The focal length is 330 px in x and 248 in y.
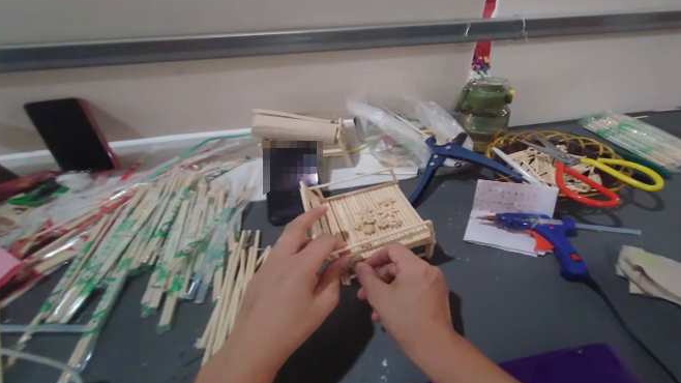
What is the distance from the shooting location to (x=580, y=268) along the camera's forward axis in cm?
32.3

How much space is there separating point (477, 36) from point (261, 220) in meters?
0.487

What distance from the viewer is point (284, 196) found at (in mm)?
526

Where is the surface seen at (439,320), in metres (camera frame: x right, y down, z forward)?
(0.082, 0.142, 0.276)

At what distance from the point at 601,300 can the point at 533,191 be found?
0.175 m

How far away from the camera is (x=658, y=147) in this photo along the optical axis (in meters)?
0.456

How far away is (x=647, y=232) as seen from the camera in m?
0.356

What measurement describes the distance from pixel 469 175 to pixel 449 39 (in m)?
0.290

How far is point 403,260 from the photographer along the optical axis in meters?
0.317

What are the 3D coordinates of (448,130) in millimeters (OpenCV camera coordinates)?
(181, -139, 525)

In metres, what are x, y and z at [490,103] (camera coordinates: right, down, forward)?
(0.241, -0.191, 0.479)

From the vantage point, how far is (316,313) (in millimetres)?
288

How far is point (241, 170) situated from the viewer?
65.2 cm

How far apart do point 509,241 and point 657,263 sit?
16.2 centimetres

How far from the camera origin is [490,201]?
16.78 inches

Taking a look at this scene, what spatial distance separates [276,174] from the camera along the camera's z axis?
52.5cm
